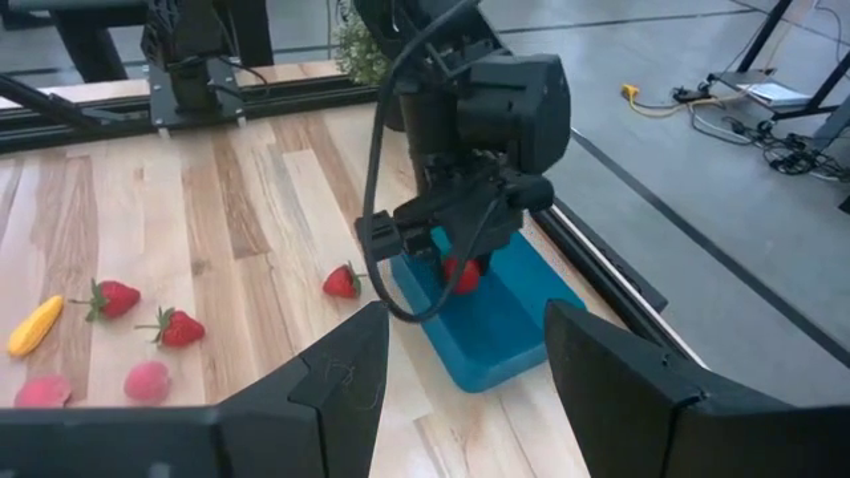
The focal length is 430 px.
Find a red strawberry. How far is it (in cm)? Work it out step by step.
Location: (113, 299)
Endpoints: (86, 318), (121, 283)
Size in pixels = √((121 - 86)² + (318 - 283)²) = 49 px
True size ≈ 4.8 cm
Distance from the camera = focal length × true size / size in pixels = 430 × 4.8 / 49 = 42.1 cm
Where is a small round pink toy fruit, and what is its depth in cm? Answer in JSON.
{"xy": [146, 384], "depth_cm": 34.3}
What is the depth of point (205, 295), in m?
0.43
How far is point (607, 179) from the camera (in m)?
2.09
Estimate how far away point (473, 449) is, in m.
0.35
